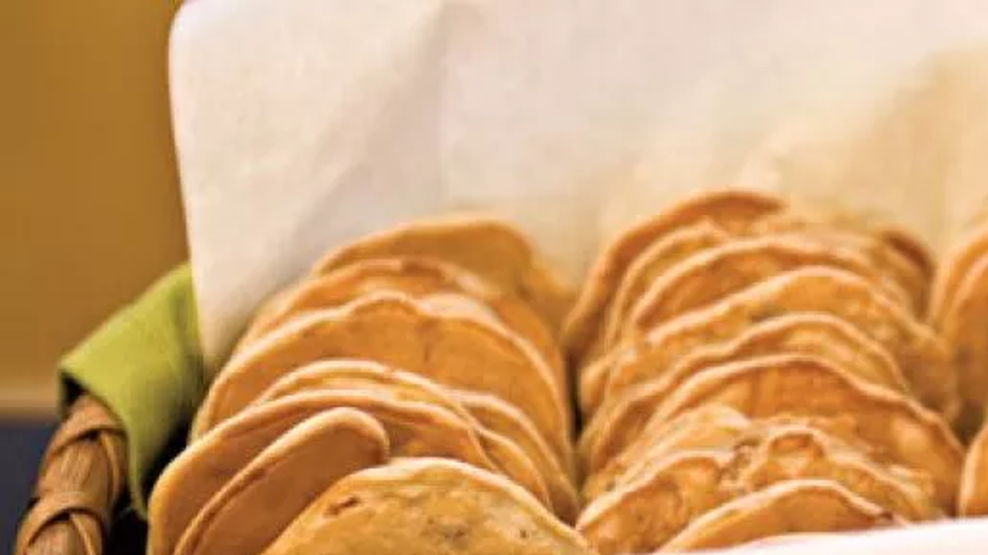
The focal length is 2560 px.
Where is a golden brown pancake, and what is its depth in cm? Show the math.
Location: (279, 421)
Opposite edges: (156, 486), (459, 417)
Size in the image = √((459 − 156)² + (486 − 417)²) = 311 px
Physical size ≈ 6.7 cm
Distance = focal length × physical size ÷ size in the image = 2560 × 6.7 ÷ 311 = 55.2 cm
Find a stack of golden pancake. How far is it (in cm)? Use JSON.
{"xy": [373, 461], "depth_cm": 53.6}
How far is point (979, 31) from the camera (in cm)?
66.4
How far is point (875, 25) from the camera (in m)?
0.663
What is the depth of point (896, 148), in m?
0.674
